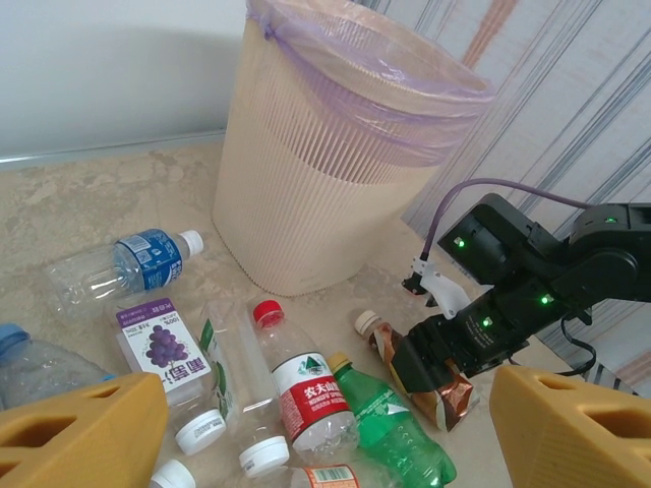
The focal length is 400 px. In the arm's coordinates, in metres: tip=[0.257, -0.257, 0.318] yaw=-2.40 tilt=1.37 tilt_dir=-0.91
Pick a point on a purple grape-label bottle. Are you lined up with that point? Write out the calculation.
Purple grape-label bottle: pixel (164, 347)
Spot straight below the gripper: below the picture
Gap right in the picture ≈ -0.058 m
Gap up in the picture ≈ 0.169 m
Picture right, in the arm's axes = (cos(yaw), sin(yaw)) = (cos(-2.40), sin(-2.40)) = (-0.737, -0.675)
Picture up, in the arm's axes = (-sin(yaw), cos(yaw)) = (0.675, -0.737)
Move = gap right × picture right + gap up × picture up = -0.058 × (-0.737, -0.675) + 0.169 × (0.675, -0.737) = (0.157, -0.085) m
Target = tip + move = (0.257, -0.257) + (0.157, -0.085) = (0.414, -0.342) m
Distance to move = √(0.157² + (-0.085)²) = 0.179 m
Lined up (within 0.02 m)? 0.179 ≥ 0.02, so no
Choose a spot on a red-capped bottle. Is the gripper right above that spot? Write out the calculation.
Red-capped bottle: pixel (306, 390)
Spot straight below the gripper: below the picture
Gap right in the picture ≈ 0.074 m
Gap up in the picture ≈ 0.143 m
Picture right, in the arm's axes = (cos(yaw), sin(yaw)) = (cos(-2.40), sin(-2.40)) = (-0.737, -0.675)
Picture up, in the arm's axes = (-sin(yaw), cos(yaw)) = (0.675, -0.737)
Move = gap right × picture right + gap up × picture up = 0.074 × (-0.737, -0.675) + 0.143 × (0.675, -0.737) = (0.042, -0.155) m
Target = tip + move = (0.257, -0.257) + (0.042, -0.155) = (0.299, -0.412) m
Distance to move = √(0.042² + (-0.155)²) = 0.161 m
Lined up (within 0.02 m)? 0.161 ≥ 0.02, so no
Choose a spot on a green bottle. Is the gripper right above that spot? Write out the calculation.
Green bottle: pixel (392, 428)
Spot straight below the gripper: below the picture
Gap right in the picture ≈ 0.166 m
Gap up in the picture ≈ 0.130 m
Picture right, in the arm's axes = (cos(yaw), sin(yaw)) = (cos(-2.40), sin(-2.40)) = (-0.737, -0.675)
Picture up, in the arm's axes = (-sin(yaw), cos(yaw)) = (0.675, -0.737)
Move = gap right × picture right + gap up × picture up = 0.166 × (-0.737, -0.675) + 0.130 × (0.675, -0.737) = (-0.035, -0.208) m
Target = tip + move = (0.257, -0.257) + (-0.035, -0.208) = (0.222, -0.465) m
Distance to move = √((-0.035)² + (-0.208)²) = 0.211 m
Lined up (within 0.02 m)? 0.211 ≥ 0.02, so no
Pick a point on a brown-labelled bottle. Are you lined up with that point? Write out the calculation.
Brown-labelled bottle: pixel (453, 400)
Spot straight below the gripper: below the picture
Gap right in the picture ≈ 0.237 m
Gap up in the picture ≈ 0.169 m
Picture right, in the arm's axes = (cos(yaw), sin(yaw)) = (cos(-2.40), sin(-2.40)) = (-0.737, -0.675)
Picture up, in the arm's axes = (-sin(yaw), cos(yaw)) = (0.675, -0.737)
Move = gap right × picture right + gap up × picture up = 0.237 × (-0.737, -0.675) + 0.169 × (0.675, -0.737) = (-0.061, -0.285) m
Target = tip + move = (0.257, -0.257) + (-0.061, -0.285) = (0.196, -0.542) m
Distance to move = √((-0.061)² + (-0.285)²) = 0.291 m
Lined up (within 0.02 m)? 0.291 ≥ 0.02, so no
